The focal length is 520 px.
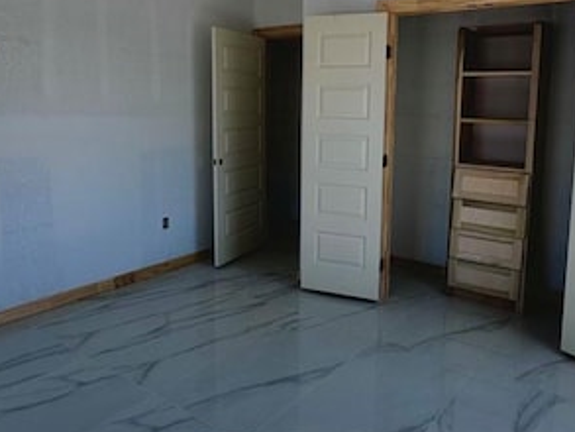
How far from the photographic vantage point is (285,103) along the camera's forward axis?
5.98 metres

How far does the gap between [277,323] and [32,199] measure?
186 cm

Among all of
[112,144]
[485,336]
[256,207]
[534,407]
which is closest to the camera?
[534,407]

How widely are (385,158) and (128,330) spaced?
6.76 ft

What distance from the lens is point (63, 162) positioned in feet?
12.3

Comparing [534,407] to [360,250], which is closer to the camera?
[534,407]

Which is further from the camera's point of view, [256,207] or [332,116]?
[256,207]

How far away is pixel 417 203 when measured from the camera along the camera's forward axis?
456 centimetres

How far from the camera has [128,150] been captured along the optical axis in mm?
4149

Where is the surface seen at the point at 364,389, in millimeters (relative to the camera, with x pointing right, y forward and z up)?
(408, 2777, -876)

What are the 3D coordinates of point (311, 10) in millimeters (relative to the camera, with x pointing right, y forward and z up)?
(190, 3825, 1598)

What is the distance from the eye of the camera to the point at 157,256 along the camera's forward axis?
4.54 metres

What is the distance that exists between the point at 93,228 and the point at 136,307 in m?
0.70

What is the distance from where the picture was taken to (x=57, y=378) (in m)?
2.93

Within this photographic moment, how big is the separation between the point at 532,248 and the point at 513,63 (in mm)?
1436

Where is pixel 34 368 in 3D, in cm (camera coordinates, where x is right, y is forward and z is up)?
(-136, 303, -80)

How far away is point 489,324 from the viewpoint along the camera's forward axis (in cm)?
350

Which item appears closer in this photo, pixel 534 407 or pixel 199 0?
pixel 534 407

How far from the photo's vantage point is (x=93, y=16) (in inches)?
146

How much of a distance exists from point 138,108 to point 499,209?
9.47ft

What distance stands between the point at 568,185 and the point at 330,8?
220 centimetres

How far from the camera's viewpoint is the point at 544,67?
137 inches

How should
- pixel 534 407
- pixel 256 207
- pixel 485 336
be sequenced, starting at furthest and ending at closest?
1. pixel 256 207
2. pixel 485 336
3. pixel 534 407
